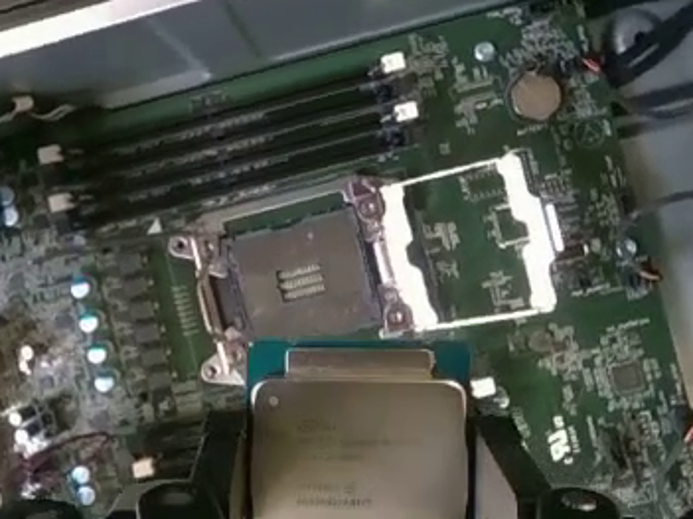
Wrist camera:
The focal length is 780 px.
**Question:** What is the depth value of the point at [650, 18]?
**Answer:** Looking through the camera, the point at [650, 18] is about 340mm away.

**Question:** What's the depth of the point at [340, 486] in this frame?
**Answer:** The point at [340, 486] lies at roughly 160mm from the camera.

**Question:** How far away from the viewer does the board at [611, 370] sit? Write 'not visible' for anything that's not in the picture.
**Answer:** From the viewpoint of this photo, the board at [611, 370] is 336mm away.

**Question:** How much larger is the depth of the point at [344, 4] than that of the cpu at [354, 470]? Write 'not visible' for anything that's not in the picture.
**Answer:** Along the optical axis, the point at [344, 4] is offset behind the cpu at [354, 470] by 103mm.

